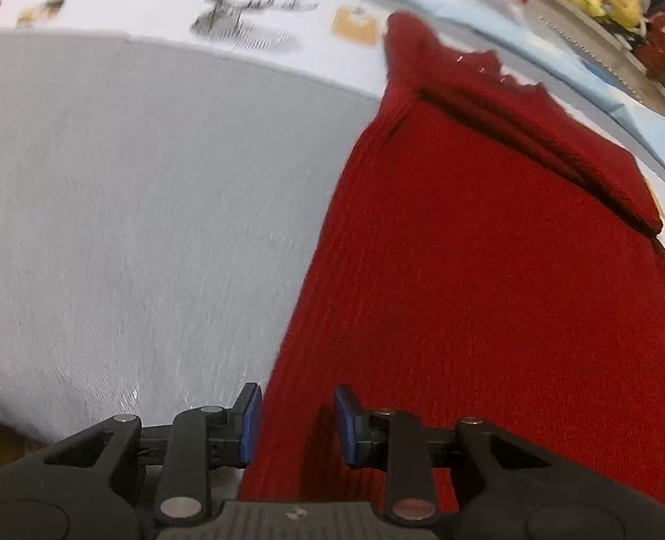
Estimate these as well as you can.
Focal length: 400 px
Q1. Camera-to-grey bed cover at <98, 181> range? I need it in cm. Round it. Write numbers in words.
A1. twenty-two centimetres

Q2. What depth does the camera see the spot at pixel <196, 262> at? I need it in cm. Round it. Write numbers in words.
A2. twenty-one centimetres

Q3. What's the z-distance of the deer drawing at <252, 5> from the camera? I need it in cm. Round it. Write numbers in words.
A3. forty-one centimetres

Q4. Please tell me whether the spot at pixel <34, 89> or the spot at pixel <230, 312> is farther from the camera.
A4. the spot at pixel <34, 89>

